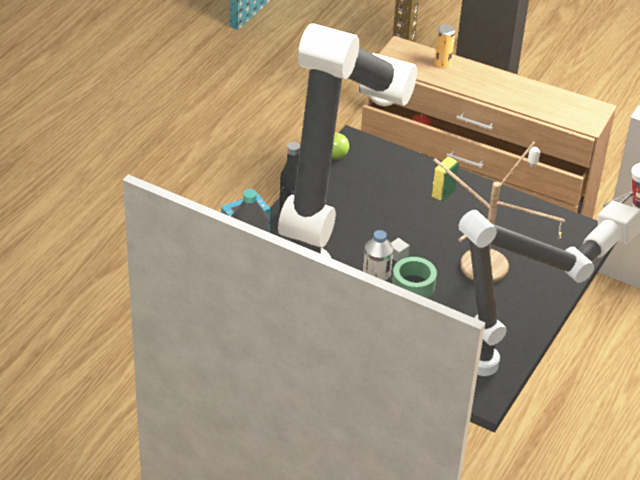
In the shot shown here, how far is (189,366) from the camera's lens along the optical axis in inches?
137.18

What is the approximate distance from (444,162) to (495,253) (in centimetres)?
26.9

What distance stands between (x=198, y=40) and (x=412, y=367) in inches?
121.32

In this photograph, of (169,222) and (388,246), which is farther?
(388,246)

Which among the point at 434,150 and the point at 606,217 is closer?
the point at 606,217

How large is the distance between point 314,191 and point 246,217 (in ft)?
0.580

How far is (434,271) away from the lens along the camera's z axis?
3719 mm

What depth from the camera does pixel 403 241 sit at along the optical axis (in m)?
3.811

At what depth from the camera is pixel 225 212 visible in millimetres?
3648

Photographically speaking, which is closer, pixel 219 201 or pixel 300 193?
pixel 300 193

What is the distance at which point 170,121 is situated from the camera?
5.570m

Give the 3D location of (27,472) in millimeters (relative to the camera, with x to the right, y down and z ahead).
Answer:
(-820, 652, 4384)

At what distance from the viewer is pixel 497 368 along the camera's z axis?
3549mm

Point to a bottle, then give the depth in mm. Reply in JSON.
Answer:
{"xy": [378, 256], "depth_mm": 3678}

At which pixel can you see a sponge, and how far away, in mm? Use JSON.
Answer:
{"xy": [445, 180], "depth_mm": 3722}

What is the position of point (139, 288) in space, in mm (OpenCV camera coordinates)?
(-393, 106, 3407)

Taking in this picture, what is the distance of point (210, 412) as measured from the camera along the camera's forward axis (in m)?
3.549

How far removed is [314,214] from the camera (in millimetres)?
3614

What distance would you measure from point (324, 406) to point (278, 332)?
7.88 inches
